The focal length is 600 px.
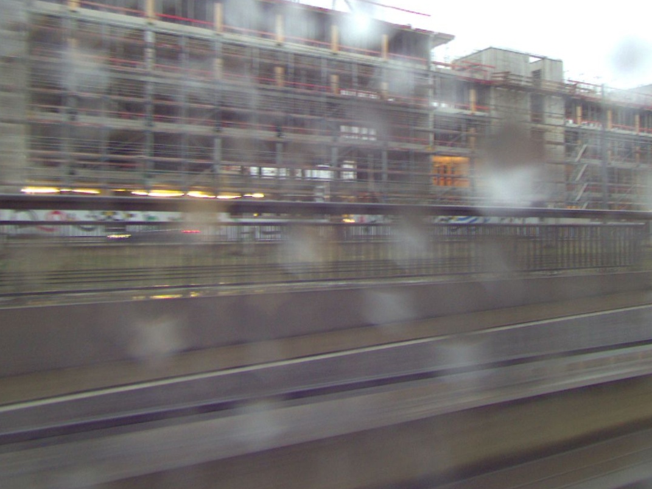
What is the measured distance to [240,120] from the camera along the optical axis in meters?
48.1

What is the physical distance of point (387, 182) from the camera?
55.4 metres

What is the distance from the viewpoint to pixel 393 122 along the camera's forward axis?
54103 mm

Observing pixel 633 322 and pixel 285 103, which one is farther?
pixel 285 103

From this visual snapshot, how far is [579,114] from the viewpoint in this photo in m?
68.7

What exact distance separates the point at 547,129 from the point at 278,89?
1301 inches

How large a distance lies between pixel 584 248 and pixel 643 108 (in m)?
84.9

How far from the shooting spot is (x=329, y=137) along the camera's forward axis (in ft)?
165

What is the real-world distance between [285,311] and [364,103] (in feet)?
156

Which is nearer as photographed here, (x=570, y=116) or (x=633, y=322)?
(x=633, y=322)

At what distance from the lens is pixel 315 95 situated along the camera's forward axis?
168 ft

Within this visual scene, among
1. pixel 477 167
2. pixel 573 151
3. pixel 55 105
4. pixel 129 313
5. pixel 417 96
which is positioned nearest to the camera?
pixel 129 313

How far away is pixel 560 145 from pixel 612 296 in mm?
68489

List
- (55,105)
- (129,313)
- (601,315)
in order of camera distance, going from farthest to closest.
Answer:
(55,105)
(129,313)
(601,315)

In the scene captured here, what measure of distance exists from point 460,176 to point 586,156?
1629cm

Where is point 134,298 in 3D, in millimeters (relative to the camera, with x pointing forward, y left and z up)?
(7932, 2529, -675)

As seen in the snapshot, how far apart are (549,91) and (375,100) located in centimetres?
2370

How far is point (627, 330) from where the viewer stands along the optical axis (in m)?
4.23

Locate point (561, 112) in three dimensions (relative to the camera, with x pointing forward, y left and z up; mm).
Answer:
(67284, -26467, 14265)

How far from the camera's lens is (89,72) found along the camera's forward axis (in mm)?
43012

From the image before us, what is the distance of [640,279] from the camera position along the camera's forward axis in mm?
4309

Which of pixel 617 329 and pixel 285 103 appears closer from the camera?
pixel 617 329

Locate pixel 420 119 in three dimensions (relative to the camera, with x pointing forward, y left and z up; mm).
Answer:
(58490, -9283, 11817)
